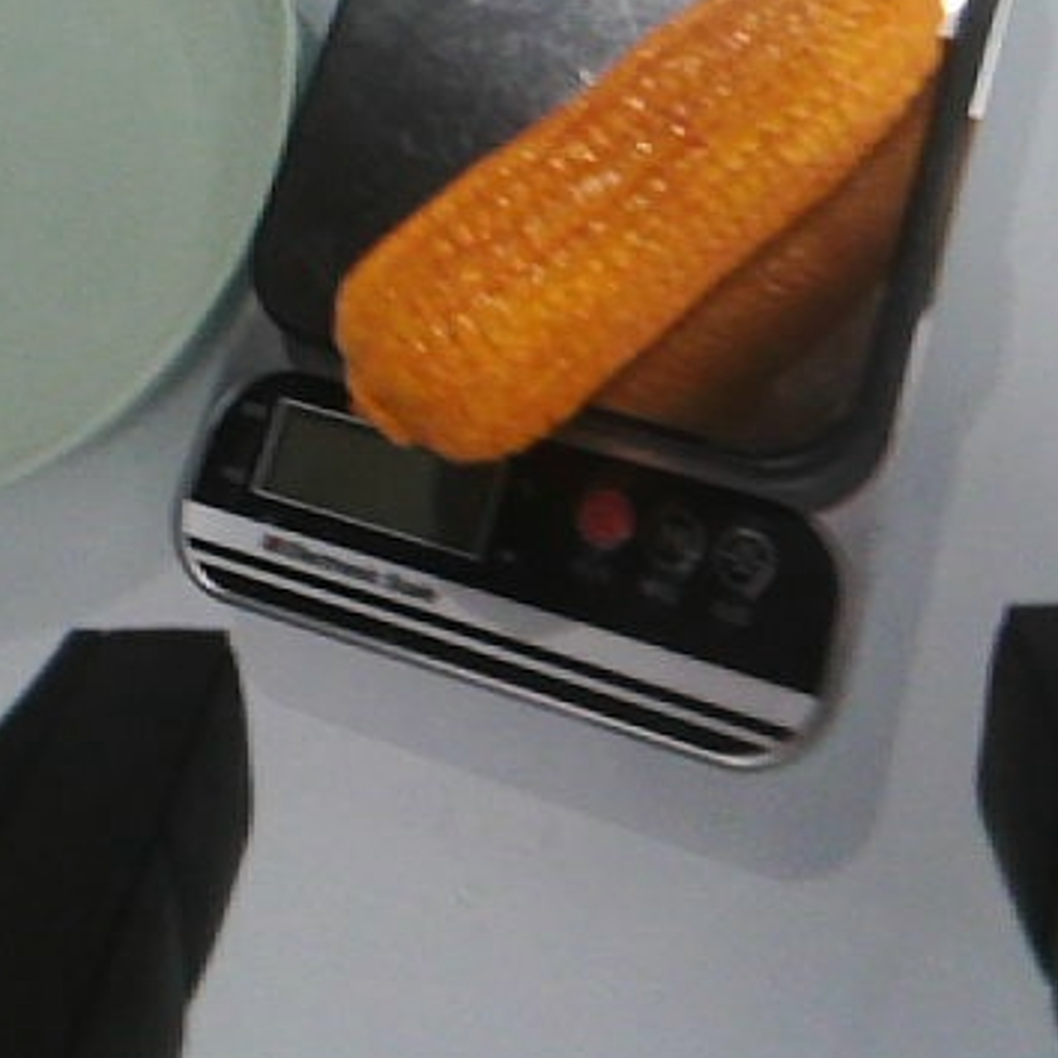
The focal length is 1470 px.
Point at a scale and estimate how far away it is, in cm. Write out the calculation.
Position in the image: (632, 575)
Edges: (285, 154), (923, 315)
Size in pixels = √((923 - 285)² + (315 - 154)²) = 658 px
Actual size ≈ 14.1 cm
Depth = focal length × actual size / size in pixels = 1470 × 14.1 / 658 = 31.5 cm
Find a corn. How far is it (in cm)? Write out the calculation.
Position in the image: (566, 252)
Edges: (577, 97), (730, 273)
Size in pixels = √((730 - 577)² + (273 - 97)²) = 233 px
Actual size ≈ 4.3 cm
Depth = focal length × actual size / size in pixels = 1470 × 4.3 / 233 = 27.1 cm
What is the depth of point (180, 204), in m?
0.364
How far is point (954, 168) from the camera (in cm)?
29.4
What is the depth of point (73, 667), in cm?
11.0
